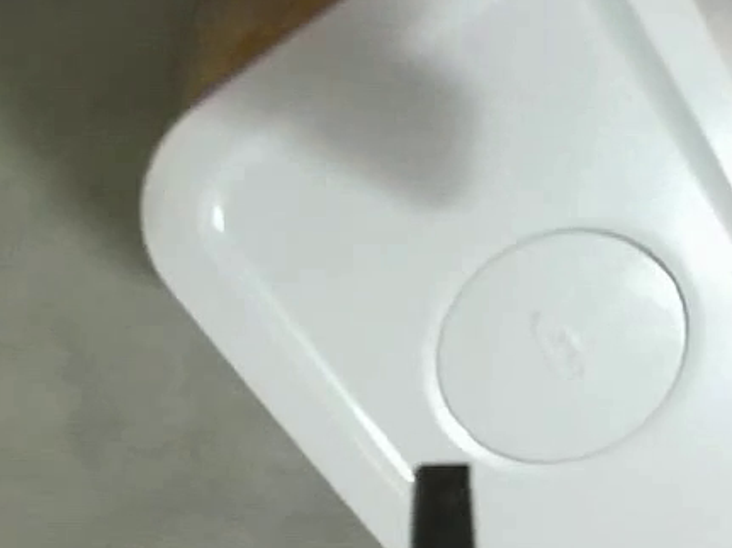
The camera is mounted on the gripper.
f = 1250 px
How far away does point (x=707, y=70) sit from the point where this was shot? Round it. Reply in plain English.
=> The range from the camera to point (x=707, y=70) is 22 cm.
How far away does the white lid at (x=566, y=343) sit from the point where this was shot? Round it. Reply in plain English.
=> The range from the camera to the white lid at (x=566, y=343) is 24 cm.
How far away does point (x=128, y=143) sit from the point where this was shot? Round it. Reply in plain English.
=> The range from the camera to point (x=128, y=143) is 39 cm.
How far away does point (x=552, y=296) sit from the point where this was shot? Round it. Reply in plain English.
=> The range from the camera to point (x=552, y=296) is 24 cm.
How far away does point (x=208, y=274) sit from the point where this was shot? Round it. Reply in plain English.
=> The range from the camera to point (x=208, y=274) is 23 cm.
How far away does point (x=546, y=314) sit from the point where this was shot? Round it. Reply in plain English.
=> The range from the camera to point (x=546, y=314) is 24 cm.
